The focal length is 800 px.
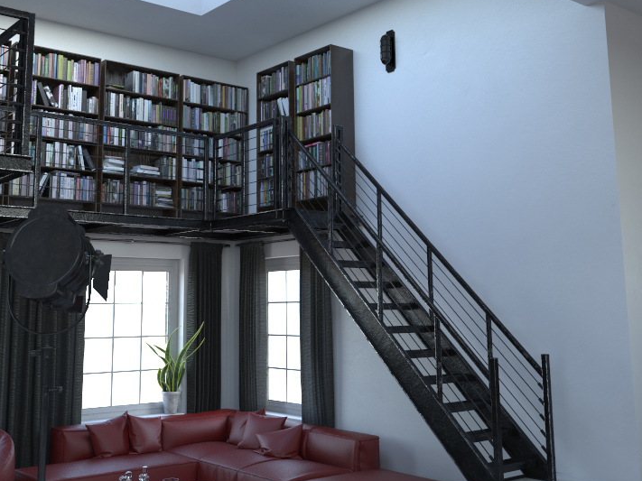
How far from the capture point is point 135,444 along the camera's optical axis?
24.3ft

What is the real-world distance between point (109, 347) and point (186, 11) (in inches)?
136

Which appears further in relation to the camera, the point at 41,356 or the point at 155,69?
the point at 155,69

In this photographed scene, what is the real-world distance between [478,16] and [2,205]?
419 centimetres

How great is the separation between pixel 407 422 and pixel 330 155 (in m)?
2.47

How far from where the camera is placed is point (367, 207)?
702 cm

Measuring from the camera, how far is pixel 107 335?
8.13 meters

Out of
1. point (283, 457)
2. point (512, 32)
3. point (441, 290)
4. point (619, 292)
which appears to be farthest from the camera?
point (283, 457)

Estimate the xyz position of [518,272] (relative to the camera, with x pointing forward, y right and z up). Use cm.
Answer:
(615, 149, -24)

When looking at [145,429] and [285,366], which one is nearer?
[145,429]

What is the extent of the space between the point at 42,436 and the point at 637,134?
456 cm

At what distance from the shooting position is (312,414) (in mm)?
7772

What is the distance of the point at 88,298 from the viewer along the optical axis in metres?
3.15

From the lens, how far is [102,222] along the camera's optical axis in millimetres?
6977

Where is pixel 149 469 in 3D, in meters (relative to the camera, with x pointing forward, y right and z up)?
(7.00, -1.48, -1.96)

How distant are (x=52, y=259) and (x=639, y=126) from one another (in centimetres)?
442

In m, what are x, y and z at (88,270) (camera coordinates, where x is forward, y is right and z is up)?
(3.22, -0.94, -0.12)

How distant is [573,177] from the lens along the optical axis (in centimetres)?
581

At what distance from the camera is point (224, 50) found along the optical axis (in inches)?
346

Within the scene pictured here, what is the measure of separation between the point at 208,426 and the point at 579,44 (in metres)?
5.03

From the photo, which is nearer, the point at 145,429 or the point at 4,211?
the point at 4,211

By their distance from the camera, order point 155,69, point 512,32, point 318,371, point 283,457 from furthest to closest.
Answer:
point 155,69 → point 318,371 → point 283,457 → point 512,32

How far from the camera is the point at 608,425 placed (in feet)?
18.3
